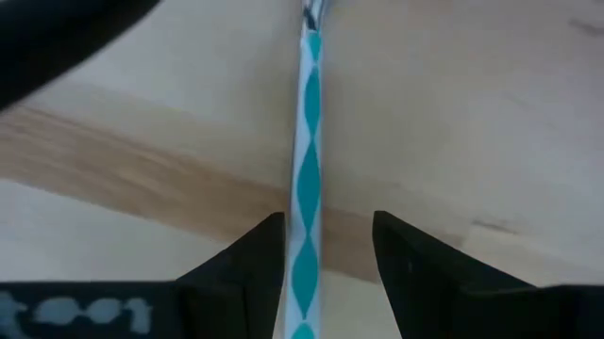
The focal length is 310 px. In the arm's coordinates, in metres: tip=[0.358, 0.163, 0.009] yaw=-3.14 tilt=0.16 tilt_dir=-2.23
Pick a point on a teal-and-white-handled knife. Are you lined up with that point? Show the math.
Teal-and-white-handled knife: at (309, 189)
Going straight down, the gripper lands at: (322, 203)
Error right in the picture ≈ -0.006 m
Error up in the picture ≈ 0.007 m
Picture right, in the arm's axes = (cos(yaw), sin(yaw)) = (cos(-3.14), sin(-3.14)) = (-1.000, -0.002)
Picture up, in the arm's axes = (-sin(yaw), cos(yaw)) = (0.002, -1.000)
Move = error right × picture right + error up × picture up = -0.006 × (-1.000, -0.002) + 0.007 × (0.002, -1.000) = (0.006, -0.007) m
Target = tip + move = (0.358, 0.163) + (0.006, -0.007) = (0.364, 0.156) m
Length of the move = √(0.006² + (-0.007)²) = 0.009 m
Lined up (within 0.02 m)? 0.009 < 0.02, so yes
